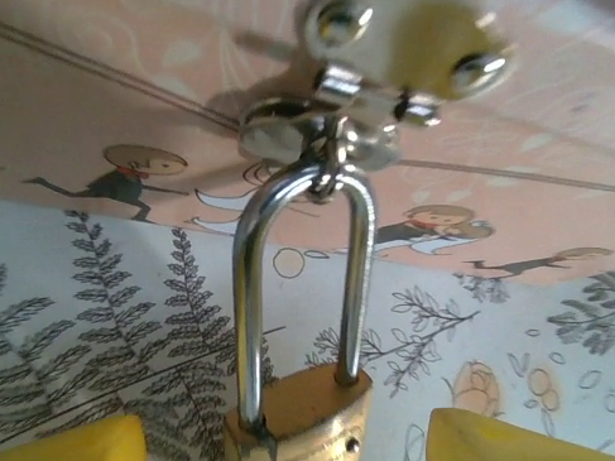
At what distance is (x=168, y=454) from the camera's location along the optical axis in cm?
9.7

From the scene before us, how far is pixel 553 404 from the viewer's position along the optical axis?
5.88 inches

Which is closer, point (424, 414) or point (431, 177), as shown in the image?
point (431, 177)

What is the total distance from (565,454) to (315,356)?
5.9 cm

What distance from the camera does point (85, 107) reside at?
0.066 metres

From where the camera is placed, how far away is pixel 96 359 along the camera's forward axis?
0.317ft

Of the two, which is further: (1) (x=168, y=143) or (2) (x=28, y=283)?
(2) (x=28, y=283)

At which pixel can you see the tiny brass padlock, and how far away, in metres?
(296, 451), 0.084 metres

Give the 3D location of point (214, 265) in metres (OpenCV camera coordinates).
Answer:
(-0.022, 0.008, 0.114)

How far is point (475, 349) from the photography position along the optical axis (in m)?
0.142

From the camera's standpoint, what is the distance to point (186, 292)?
109mm

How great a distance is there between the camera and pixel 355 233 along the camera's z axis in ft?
0.249

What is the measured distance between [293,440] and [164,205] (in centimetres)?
5.2

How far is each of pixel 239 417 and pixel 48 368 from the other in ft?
0.134

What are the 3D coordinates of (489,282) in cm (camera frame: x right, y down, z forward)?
(5.5, 1.6, 15.3)

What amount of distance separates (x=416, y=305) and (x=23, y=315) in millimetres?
97

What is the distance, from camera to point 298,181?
0.212 ft
